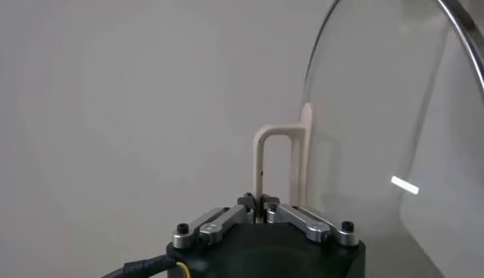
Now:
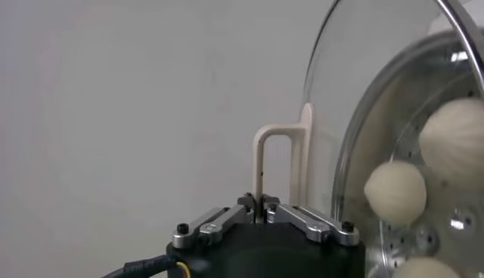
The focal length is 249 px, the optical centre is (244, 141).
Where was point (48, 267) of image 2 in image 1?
[97, 109]
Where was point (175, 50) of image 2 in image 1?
out of view
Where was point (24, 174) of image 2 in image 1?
[55, 19]
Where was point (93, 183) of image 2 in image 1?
[119, 19]
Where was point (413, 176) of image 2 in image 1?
out of view
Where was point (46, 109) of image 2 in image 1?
out of view
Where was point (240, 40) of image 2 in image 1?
out of view
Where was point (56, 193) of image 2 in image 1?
[87, 35]
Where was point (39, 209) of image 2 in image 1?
[77, 54]
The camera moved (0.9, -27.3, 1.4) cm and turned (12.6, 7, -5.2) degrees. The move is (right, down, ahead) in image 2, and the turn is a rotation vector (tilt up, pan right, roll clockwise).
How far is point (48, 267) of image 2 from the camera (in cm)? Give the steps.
Match in image 1: (97, 109)
Lens distortion: small
Without the rotation = (97, 109) rotated by (-12.6, -7, 5.2) degrees = (56, 148)
Parallax in y = 148 - 267 = -119 px
Pixels from centre = 148 - 141 = 7 px
Depth = (focal length * move down - pixels from centre * move ahead) / parallax = (249 * (-27.3) - 7 * 1.4) / (-119) = (-6797.7 - 9.8) / (-119) = -6807.5 / (-119) = 57.2 cm
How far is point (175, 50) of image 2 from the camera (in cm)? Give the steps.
Match in image 1: out of view, so can't triangulate
Depth by eye ≈ 53.5 cm
